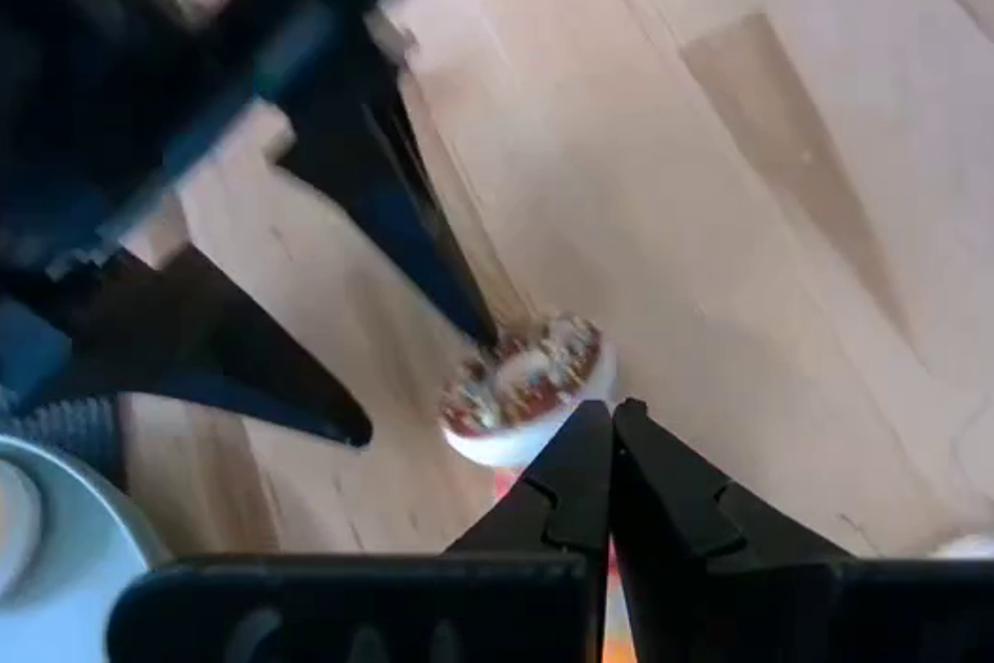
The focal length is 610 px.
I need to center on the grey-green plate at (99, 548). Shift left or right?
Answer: left
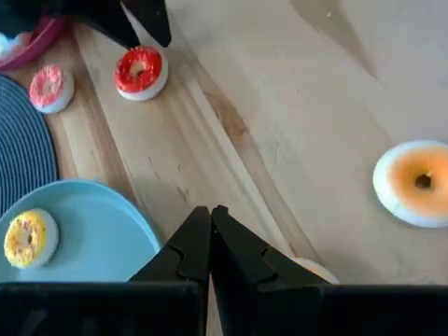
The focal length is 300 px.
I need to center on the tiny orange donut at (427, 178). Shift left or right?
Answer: right
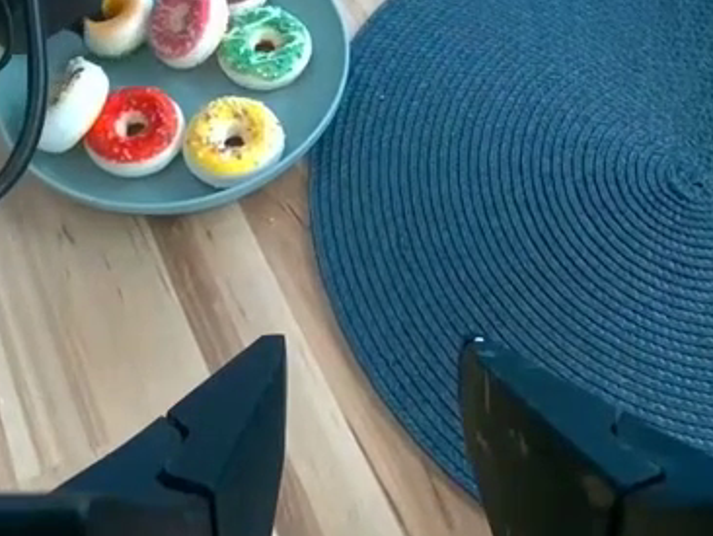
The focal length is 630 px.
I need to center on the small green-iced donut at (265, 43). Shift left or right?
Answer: left
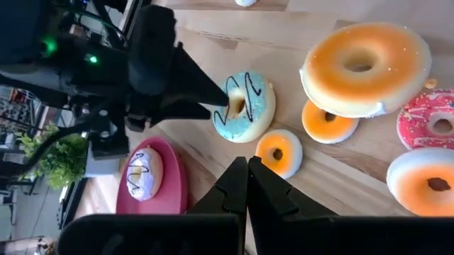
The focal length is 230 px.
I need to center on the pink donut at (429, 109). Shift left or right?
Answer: right
